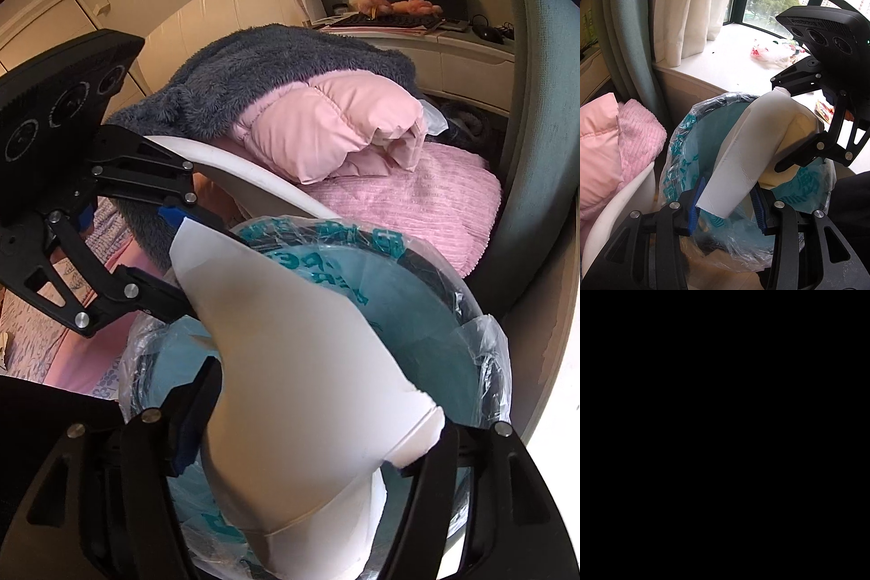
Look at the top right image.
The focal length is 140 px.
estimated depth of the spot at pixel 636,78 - 31 centimeters
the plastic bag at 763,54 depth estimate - 43 centimeters
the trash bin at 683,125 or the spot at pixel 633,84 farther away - The spot at pixel 633,84
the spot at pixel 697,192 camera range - 9 centimeters
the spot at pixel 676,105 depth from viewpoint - 64 centimeters
